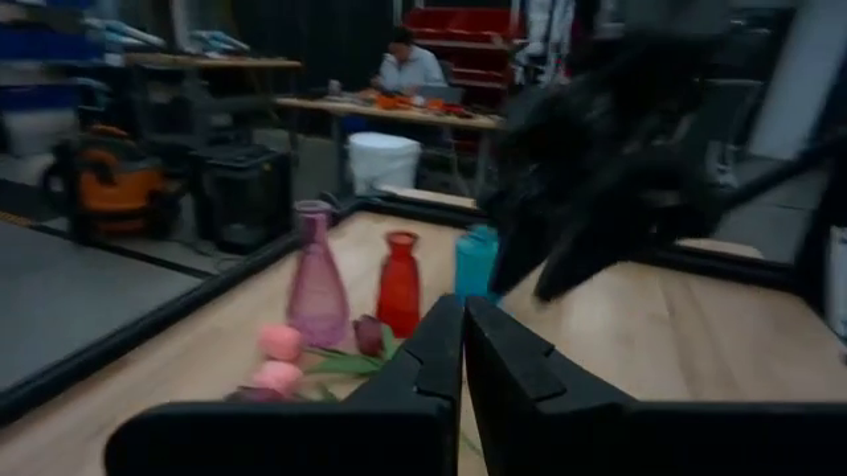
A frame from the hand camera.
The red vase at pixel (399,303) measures 0.04 m across.
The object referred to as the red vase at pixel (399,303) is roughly 0.12 m long.
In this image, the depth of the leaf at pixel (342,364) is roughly 0.41 m.
